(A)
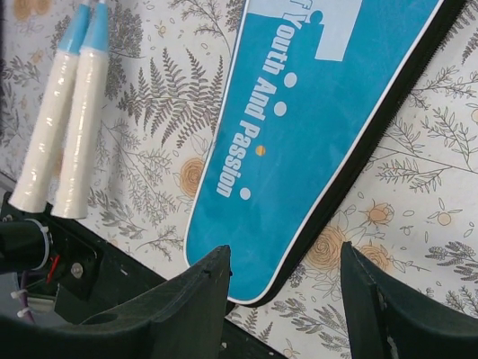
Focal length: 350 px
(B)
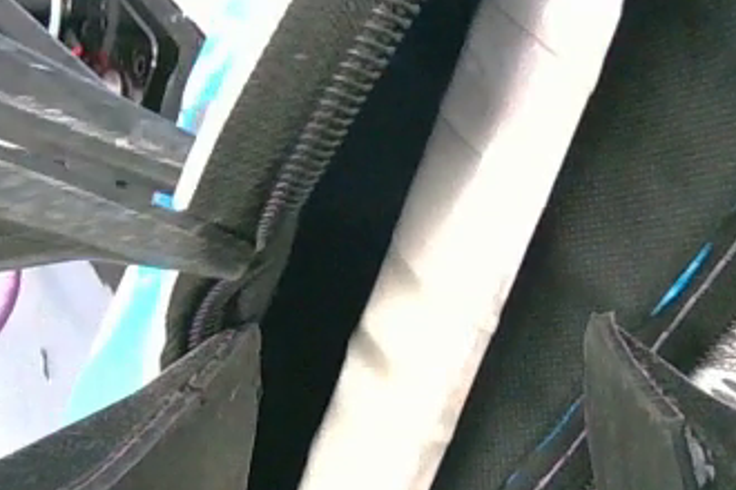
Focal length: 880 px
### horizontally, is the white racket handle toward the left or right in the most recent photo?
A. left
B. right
B.

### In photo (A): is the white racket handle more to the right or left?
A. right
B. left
B.

